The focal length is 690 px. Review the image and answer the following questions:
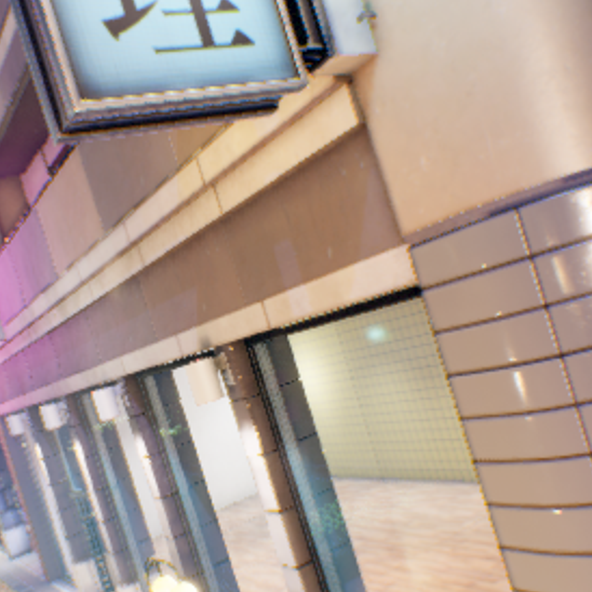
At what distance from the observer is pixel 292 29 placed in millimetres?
4288

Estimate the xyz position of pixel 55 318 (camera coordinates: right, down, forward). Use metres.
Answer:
(-3.70, 0.36, 10.13)

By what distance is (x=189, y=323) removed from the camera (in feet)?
23.1

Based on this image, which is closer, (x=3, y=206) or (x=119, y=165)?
(x=119, y=165)

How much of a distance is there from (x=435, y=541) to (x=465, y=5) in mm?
9880

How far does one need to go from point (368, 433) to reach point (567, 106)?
13706 mm

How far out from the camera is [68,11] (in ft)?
10.5

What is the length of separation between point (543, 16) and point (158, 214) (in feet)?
12.2

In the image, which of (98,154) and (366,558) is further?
(366,558)

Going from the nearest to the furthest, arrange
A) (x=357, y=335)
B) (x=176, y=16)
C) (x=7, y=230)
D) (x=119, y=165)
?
(x=176, y=16) < (x=119, y=165) < (x=7, y=230) < (x=357, y=335)

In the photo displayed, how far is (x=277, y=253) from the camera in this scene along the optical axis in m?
5.62

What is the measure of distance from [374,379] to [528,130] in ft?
41.8

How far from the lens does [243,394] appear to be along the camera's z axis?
21.6 feet

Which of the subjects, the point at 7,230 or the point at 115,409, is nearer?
the point at 115,409

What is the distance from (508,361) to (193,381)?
10.5 feet

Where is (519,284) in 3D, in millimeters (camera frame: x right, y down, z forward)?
(1178, -39, 4012)

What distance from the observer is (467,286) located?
4190 millimetres

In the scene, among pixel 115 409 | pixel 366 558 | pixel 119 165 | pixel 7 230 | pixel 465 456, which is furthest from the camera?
pixel 465 456

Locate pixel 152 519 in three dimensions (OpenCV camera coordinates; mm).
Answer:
(-3797, 5896, 17294)

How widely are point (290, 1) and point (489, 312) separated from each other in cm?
216

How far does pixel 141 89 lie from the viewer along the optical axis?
3.34 meters

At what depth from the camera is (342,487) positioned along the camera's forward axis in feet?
56.8

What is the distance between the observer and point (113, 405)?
28.6 feet
